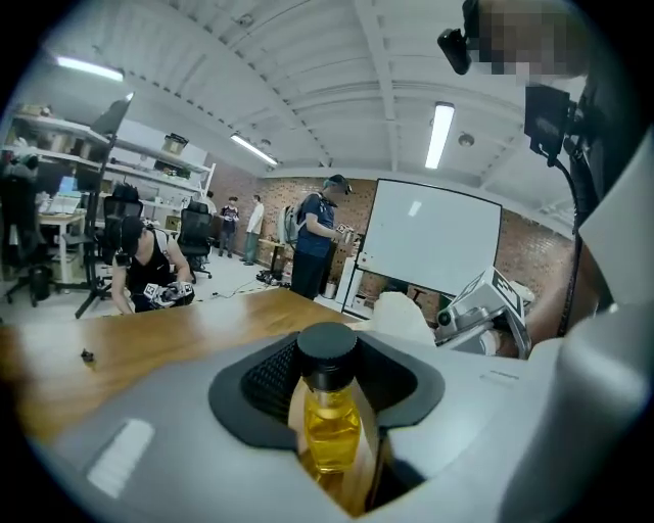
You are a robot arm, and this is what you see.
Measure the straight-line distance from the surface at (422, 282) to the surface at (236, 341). 1.33m
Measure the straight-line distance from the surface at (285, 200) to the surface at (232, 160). 1.76m
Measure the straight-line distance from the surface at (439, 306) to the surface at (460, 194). 2.00m
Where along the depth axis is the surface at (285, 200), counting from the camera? 3.69m
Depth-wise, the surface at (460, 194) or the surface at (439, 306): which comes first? the surface at (460, 194)
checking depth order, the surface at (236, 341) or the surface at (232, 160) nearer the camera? the surface at (236, 341)
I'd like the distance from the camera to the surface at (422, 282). 1.17m
